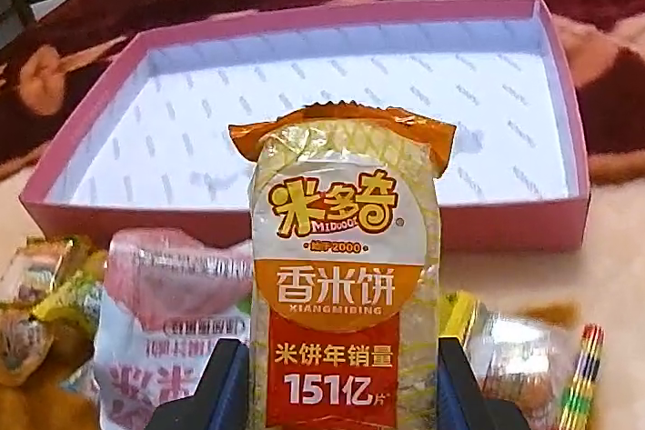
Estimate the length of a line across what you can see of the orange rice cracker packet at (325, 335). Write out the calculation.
Physical size ≈ 3.5 cm
Edges: (251, 333), (437, 338)
Size in pixels = sqrt((437 - 251)^2 + (338 - 333)^2) = 186 px
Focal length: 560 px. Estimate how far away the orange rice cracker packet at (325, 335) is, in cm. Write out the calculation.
Depth = focal length * physical size / size in pixels = 560 * 3.5 / 186 = 10.5 cm
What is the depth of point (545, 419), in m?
0.165
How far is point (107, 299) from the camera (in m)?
0.167
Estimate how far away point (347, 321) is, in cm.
10.1
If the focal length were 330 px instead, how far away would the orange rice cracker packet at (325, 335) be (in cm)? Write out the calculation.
Depth = focal length * physical size / size in pixels = 330 * 3.5 / 186 = 6.2 cm
